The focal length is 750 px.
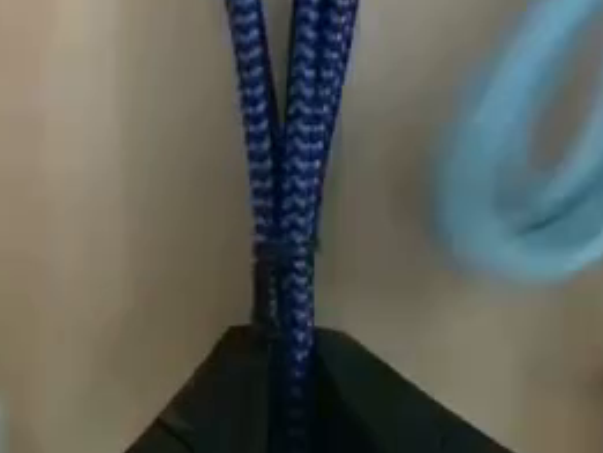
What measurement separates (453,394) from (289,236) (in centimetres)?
3.4

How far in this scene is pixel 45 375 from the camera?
0.362 feet

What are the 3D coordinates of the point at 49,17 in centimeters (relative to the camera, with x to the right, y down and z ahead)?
(-3.7, -3.1, 10.8)

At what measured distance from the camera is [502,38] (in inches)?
4.43

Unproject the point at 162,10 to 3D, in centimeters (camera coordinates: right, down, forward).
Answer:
(-2.0, -3.2, 10.9)

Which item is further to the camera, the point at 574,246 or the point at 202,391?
the point at 574,246

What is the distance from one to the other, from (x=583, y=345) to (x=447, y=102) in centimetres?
4.0

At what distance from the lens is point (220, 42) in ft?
0.361

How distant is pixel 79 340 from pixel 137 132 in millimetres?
32

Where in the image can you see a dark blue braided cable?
(299, 84)

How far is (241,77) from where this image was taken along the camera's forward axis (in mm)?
104

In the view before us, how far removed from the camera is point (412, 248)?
11.2cm

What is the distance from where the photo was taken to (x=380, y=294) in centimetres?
11.2

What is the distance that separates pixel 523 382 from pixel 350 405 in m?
0.042

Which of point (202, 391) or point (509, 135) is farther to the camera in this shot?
point (509, 135)

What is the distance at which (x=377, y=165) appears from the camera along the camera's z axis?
112 mm

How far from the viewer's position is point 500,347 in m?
0.112
